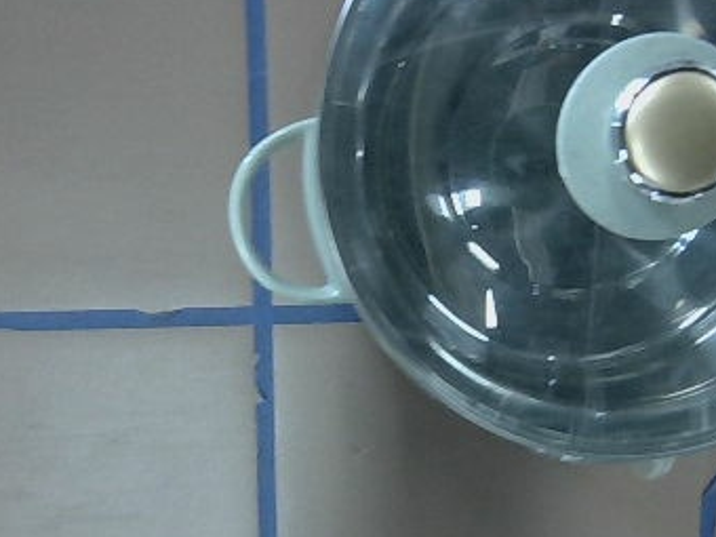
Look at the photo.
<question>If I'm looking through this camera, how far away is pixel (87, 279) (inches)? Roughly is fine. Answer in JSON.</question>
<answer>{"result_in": 20}</answer>
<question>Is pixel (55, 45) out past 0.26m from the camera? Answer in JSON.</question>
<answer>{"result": true}</answer>
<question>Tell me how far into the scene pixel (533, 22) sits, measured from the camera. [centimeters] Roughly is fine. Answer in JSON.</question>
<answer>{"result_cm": 43}</answer>
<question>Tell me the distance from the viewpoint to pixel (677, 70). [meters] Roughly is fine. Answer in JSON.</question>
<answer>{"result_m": 0.31}</answer>
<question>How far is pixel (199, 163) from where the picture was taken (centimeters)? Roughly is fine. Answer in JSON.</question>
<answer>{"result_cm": 51}</answer>
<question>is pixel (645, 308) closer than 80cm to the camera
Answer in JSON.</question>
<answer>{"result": true}</answer>
